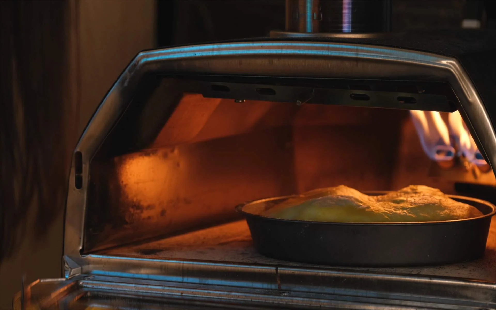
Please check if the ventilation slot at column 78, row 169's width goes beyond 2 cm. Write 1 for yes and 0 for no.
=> 0
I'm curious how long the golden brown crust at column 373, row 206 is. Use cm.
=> 22.6 cm
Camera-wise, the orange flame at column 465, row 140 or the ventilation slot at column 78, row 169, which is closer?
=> the ventilation slot
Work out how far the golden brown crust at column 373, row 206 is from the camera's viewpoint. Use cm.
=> 100.2 cm
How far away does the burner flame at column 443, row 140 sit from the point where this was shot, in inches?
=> 47.2 in
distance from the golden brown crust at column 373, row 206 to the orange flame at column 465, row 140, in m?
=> 0.241 m
